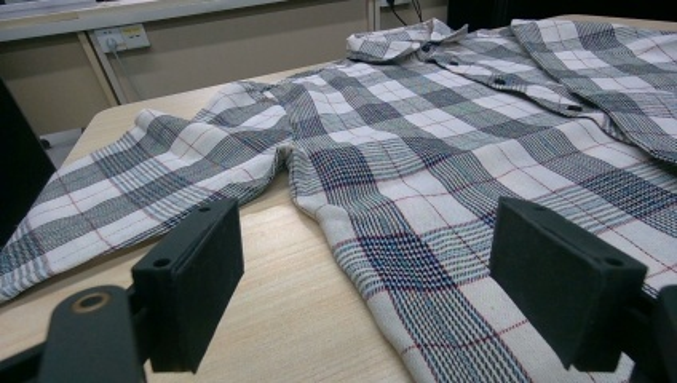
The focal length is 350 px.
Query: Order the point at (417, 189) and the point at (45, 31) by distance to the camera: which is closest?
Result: The point at (417, 189).
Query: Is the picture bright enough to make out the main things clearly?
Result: Yes, it is well lit.
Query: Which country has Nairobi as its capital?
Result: Nairobi is the capital of Kenya.
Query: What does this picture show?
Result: A plaid shirt is spread out on a light wooden table, with two black gripper fingers in the foreground.
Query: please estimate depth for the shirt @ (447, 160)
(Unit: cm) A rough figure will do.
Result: ~24 centimetres.
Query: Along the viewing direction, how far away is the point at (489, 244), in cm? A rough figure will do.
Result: ~17 centimetres.
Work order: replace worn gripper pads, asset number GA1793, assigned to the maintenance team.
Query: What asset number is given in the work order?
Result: The asset number is GA1793.
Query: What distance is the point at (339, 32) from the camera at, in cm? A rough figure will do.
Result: ~163 centimetres.
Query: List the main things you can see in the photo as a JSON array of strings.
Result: ["plaid shirt", "wooden table", "black gripper fingers", "power socket", "cables"]
